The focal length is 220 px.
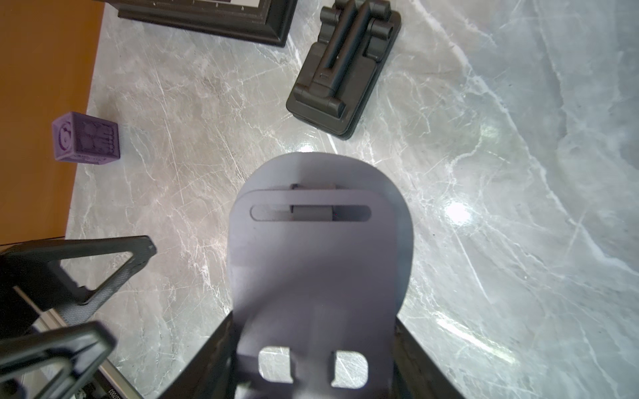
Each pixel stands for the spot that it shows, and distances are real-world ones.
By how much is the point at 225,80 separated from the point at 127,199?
0.791 ft

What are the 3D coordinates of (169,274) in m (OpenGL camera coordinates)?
(-0.203, -0.106, -0.319)

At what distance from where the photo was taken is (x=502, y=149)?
179 millimetres

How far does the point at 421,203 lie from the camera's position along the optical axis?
201 mm

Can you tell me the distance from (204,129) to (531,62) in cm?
33.3

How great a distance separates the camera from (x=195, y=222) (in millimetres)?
300

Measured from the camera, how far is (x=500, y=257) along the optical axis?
18.0 centimetres

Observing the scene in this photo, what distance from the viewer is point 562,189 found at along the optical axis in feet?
0.546

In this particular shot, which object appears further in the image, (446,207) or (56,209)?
(56,209)

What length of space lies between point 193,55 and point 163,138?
0.115 metres

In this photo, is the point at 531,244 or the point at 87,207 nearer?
the point at 531,244

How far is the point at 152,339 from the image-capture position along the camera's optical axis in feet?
1.093

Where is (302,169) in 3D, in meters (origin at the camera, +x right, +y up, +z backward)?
(-0.005, 0.010, -0.096)

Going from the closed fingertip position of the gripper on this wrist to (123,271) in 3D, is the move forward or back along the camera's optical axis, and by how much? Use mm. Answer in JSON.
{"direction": "forward", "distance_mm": 75}

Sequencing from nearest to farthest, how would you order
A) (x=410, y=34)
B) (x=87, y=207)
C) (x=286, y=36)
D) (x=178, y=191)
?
(x=410, y=34)
(x=286, y=36)
(x=178, y=191)
(x=87, y=207)

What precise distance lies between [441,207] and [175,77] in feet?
1.193

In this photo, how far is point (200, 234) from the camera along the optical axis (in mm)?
297

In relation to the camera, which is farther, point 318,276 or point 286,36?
point 286,36

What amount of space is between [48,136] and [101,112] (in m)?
0.145

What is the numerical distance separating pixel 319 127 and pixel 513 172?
0.166 meters

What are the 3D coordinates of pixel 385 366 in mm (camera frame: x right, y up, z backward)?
(25, -55, -77)

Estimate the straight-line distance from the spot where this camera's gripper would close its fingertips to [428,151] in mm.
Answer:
169

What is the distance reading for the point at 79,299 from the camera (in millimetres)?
164

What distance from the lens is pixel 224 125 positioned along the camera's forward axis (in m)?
0.281

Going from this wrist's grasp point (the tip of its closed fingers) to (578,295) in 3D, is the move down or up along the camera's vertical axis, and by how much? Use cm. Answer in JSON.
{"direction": "down", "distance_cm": 1.8}

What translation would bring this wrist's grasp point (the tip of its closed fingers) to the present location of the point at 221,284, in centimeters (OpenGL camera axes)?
(-11.7, -5.6, -18.9)

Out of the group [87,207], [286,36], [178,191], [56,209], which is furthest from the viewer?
[56,209]
